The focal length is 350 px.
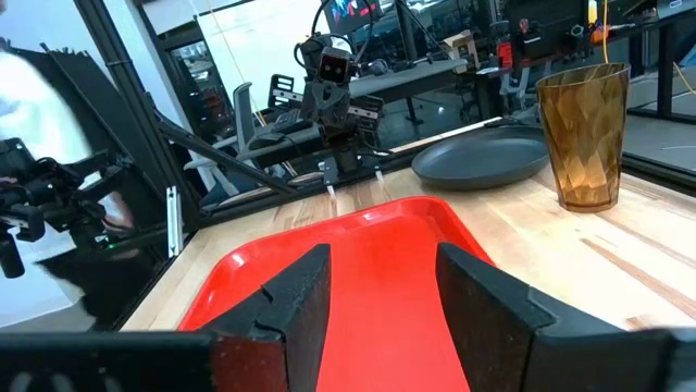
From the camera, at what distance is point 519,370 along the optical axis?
62mm

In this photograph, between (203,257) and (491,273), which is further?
(203,257)

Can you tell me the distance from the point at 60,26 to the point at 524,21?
3639 mm

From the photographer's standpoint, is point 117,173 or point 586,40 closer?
point 117,173

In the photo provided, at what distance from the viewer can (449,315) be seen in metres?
0.10

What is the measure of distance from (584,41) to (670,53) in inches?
50.68

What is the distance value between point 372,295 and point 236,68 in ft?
10.49

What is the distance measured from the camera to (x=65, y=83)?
2.51m

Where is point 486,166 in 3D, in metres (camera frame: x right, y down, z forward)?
(0.249, -0.057, 0.645)

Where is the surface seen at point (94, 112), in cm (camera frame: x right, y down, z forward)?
(-196.6, -64.4, 265.5)

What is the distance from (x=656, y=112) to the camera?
10.029 ft

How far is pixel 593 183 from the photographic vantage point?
411 millimetres

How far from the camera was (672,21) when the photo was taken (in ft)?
7.72

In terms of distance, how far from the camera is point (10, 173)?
0.67m

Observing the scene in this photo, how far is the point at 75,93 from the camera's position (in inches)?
100.85

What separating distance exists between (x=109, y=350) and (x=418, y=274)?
0.40 metres

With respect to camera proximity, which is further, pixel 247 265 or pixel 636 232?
pixel 247 265

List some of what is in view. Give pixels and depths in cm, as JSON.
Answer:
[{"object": "cup", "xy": [587, 135], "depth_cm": 39.1}, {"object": "plate", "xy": [484, 158], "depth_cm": 68.9}]
